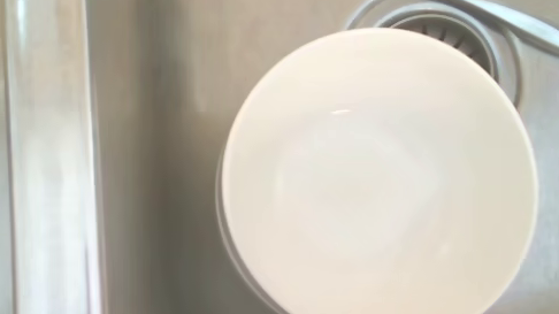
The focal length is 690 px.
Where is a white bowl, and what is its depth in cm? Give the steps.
Location: (377, 196)
Edges: (229, 137), (531, 237)
Size in pixels = √((531 - 229)² + (237 - 137)²) = 318 px
Real size ≈ 15.6 cm
Distance from the camera = focal length · real size / size in pixels = 690 · 15.6 / 318 = 33.8 cm
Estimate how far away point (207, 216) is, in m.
0.438
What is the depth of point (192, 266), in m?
0.435
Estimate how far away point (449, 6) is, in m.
0.450
